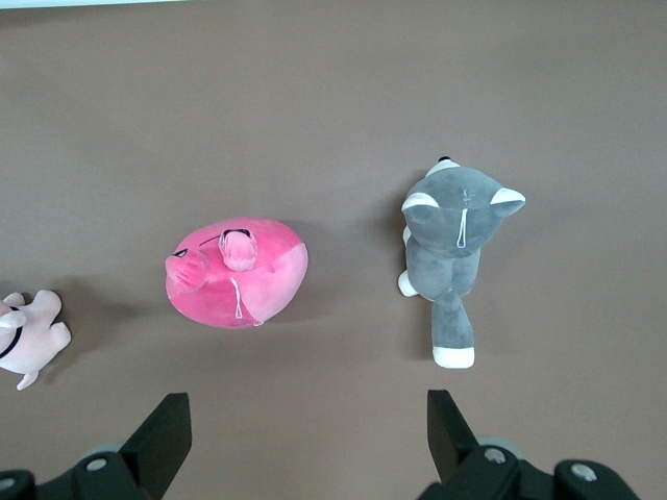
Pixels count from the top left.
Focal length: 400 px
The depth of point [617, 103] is 60 centimetres.
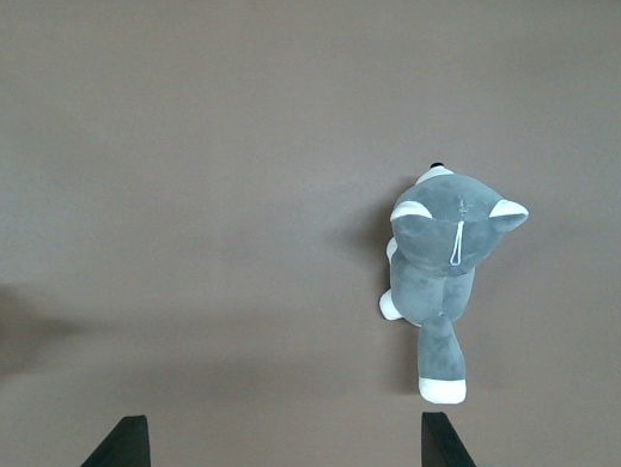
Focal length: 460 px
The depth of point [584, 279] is 62 centimetres.
